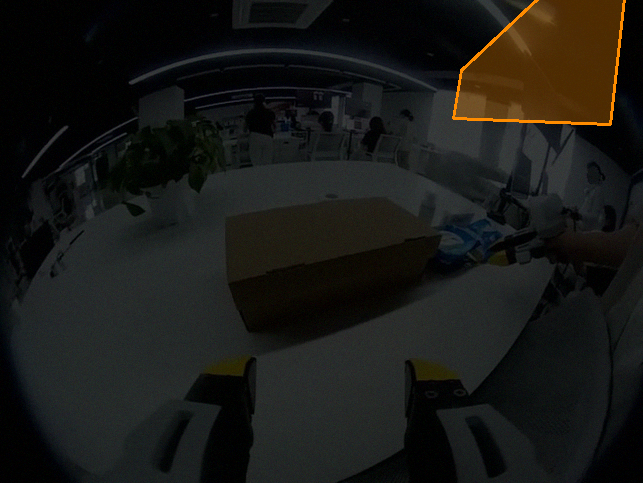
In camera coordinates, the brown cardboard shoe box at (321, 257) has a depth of 22.8cm.
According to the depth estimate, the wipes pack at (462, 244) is 36.7cm from the camera.
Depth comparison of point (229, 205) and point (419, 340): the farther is point (229, 205).
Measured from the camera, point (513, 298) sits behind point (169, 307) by 5.8cm.
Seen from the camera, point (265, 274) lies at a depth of 20.1cm.
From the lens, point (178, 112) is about 319.4cm away.
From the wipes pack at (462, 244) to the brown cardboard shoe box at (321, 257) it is 30.8cm.
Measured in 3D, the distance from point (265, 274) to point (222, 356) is 12.1cm.
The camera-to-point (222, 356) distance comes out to 21.3cm.
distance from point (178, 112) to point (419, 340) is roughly 621.9cm
